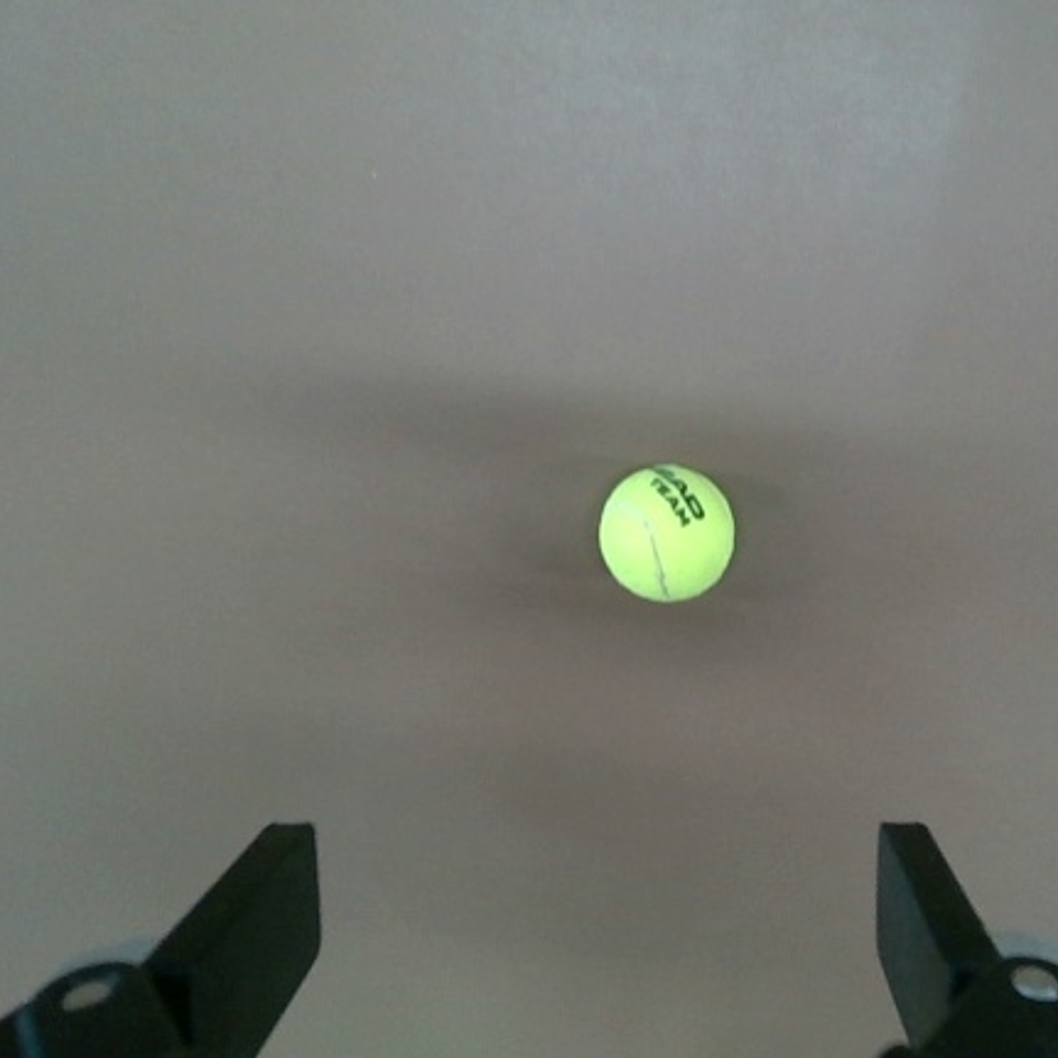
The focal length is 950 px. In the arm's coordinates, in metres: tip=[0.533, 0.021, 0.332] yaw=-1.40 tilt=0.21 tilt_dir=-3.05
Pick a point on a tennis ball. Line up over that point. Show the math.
Tennis ball: pixel (666, 529)
Going straight down, the gripper lands at: (649, 409)
Error right in the image ~ 0.008 m
Error up in the image ~ -0.044 m
Image right, in the arm's axes = (cos(yaw), sin(yaw)) = (cos(-1.40), sin(-1.40)) = (0.170, -0.985)
Image up, in the arm's axes = (-sin(yaw), cos(yaw)) = (0.985, 0.170)
Move = error right * image right + error up * image up = 0.008 * (0.170, -0.985) + (-0.044) * (0.985, 0.170) = (-0.042, -0.015) m
Goal = tip + move = (0.533, 0.021) + (-0.042, -0.015) = (0.491, 0.006) m
Distance to move = sqrt((-0.042)**2 + (-0.015)**2) = 0.045 m
Lined up before the move (within 0.02 m)? 0.045 >= 0.02, so no
